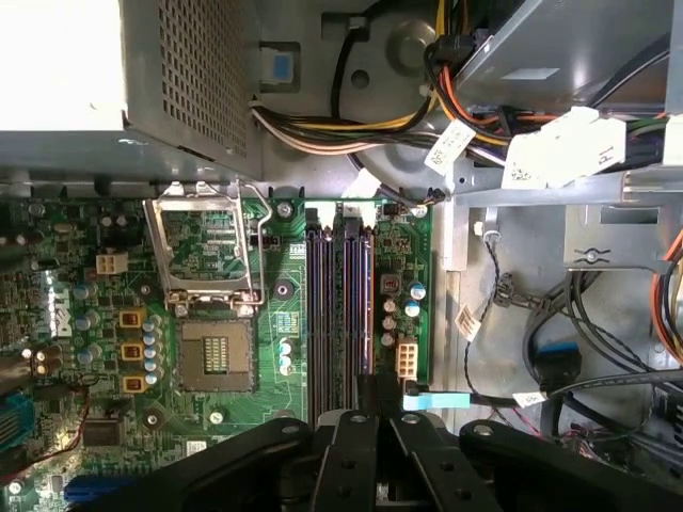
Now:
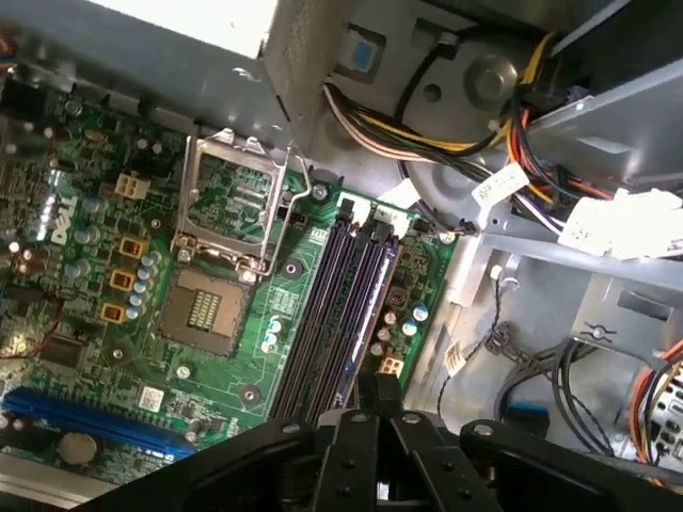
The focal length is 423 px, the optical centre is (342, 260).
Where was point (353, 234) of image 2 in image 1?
[328, 238]
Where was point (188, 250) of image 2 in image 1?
[182, 304]
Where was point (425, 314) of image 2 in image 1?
[422, 291]
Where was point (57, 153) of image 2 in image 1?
[36, 255]
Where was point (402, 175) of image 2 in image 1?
[357, 166]
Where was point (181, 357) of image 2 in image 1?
[211, 404]
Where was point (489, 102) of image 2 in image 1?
[416, 69]
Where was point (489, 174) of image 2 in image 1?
[437, 138]
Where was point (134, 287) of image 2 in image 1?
[145, 354]
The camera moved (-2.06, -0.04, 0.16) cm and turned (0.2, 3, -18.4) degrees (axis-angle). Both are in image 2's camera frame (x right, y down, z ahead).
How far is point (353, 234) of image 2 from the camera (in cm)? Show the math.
Match in image 1: (328, 238)
Lens distortion: small
Without the rotation = (328, 238) rotated by (-0.2, -3, 18.4) degrees = (314, 233)
Shift in x = 314 - 353 = -39 px
Pixels from centre = 314 - 342 = -28 px
Depth = (focal length * move right - pixels from centre * move ahead) / shift = (423 * (-2.06) - (-28) * 0.16) / (-39) = (-871.38 - (-4.48)) / (-39) = -866.9 / (-39) = 22.2 cm
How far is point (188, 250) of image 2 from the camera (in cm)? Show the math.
Match in image 1: (182, 304)
Lens distortion: small
Without the rotation = (182, 304) rotated by (-0.2, -3, 18.4) degrees = (150, 249)
Shift in x = 150 - 188 = -38 px
Pixels from centre = 150 - 342 = -192 px
Depth = (focal length * move right - pixels from centre * move ahead) / shift = (423 * (-2.06) - (-192) * 0.16) / (-38) = (-871.38 - (-30.72)) / (-38) = -840.66 / (-38) = 22.1 cm
